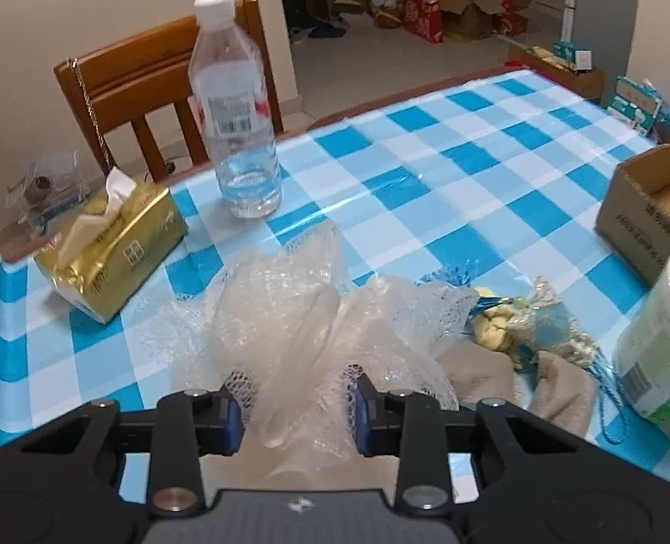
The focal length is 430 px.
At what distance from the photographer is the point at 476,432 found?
9.1cm

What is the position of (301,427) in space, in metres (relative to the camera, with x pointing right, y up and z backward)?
(-0.010, -0.050, -0.130)

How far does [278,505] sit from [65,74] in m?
0.788

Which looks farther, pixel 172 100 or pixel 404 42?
pixel 404 42

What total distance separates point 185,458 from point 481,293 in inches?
12.50

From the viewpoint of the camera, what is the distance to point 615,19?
1.538 meters

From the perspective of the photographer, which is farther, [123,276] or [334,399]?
[123,276]

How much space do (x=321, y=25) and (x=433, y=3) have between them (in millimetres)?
1035

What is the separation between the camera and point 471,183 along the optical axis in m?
0.452

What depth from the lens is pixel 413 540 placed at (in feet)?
0.166

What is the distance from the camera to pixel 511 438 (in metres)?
0.078

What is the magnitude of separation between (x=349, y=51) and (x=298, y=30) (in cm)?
72.1

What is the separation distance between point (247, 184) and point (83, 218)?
0.162 metres

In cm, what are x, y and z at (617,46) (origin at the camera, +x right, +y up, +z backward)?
(149.1, 115.2, -161.3)

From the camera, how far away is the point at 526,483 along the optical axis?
0.061 metres

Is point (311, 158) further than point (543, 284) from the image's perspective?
Yes

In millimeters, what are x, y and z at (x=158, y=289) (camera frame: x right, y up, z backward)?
(-167, -17, -381)

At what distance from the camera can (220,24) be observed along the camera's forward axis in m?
0.291

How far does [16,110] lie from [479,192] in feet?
6.293

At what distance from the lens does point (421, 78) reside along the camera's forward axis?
235.8 cm

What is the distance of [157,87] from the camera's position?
0.684 metres

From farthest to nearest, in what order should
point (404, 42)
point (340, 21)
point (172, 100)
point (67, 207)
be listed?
point (340, 21) → point (404, 42) → point (67, 207) → point (172, 100)

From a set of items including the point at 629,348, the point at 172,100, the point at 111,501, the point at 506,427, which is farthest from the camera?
the point at 172,100
